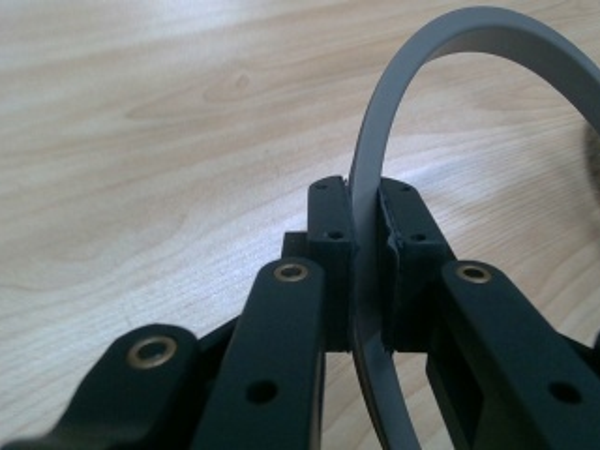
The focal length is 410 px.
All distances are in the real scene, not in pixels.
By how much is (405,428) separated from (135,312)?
0.421 ft

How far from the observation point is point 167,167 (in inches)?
8.03

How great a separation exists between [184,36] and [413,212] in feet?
0.644

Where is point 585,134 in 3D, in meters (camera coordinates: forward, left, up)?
(0.257, -0.193, 0.061)

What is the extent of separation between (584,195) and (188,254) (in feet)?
0.769

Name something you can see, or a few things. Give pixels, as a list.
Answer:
- ring (539, 85)

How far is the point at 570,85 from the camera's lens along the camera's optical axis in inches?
6.82

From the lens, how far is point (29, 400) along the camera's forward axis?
162 millimetres

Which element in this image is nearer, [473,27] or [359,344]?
[359,344]

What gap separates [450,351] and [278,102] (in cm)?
18.2

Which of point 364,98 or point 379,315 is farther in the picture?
point 364,98

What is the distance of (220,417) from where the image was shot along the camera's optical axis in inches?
1.96

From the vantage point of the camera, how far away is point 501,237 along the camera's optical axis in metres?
0.218

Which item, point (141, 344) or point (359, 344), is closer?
point (141, 344)

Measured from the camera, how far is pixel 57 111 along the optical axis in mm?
206

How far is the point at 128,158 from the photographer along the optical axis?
20.2 cm

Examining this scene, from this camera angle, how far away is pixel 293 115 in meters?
0.226

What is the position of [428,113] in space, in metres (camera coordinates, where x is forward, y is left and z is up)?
(0.242, -0.078, 0.068)
